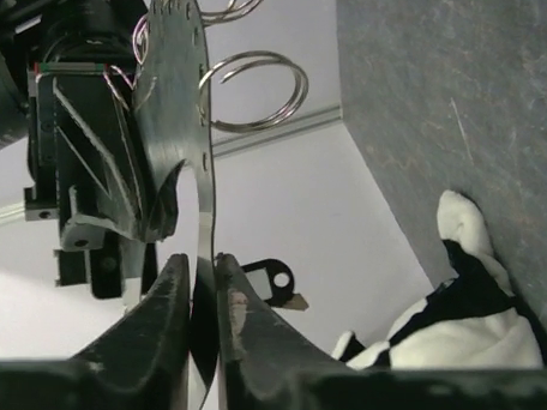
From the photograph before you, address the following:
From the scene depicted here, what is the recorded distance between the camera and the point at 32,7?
276 millimetres

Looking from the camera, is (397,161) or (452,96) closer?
(452,96)

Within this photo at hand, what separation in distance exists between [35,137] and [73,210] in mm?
40

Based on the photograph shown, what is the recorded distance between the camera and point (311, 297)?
2.726ft

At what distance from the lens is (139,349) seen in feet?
0.262

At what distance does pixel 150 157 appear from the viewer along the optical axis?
0.175 metres

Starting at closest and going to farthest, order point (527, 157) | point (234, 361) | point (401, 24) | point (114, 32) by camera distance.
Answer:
point (234, 361)
point (114, 32)
point (527, 157)
point (401, 24)

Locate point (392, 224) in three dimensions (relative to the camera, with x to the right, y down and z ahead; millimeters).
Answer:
(192, 32, 881)

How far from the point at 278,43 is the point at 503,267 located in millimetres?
534

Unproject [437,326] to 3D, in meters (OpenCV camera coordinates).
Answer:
(0.151, 0.114, 0.505)

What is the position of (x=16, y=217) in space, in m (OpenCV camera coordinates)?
(-0.518, 0.026, 0.991)

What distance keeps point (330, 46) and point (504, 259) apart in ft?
1.715

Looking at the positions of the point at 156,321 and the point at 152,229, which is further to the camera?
the point at 152,229

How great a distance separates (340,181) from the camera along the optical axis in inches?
37.58

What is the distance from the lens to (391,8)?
0.612 m

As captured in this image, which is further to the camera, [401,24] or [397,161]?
[397,161]

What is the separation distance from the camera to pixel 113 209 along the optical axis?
195mm

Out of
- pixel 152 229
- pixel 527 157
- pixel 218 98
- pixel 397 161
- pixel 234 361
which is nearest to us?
pixel 234 361

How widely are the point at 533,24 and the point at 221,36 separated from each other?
559 millimetres

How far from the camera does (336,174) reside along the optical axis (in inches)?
38.01

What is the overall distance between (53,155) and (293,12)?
69.5 centimetres

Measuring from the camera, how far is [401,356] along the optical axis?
513mm

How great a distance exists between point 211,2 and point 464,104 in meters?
0.449
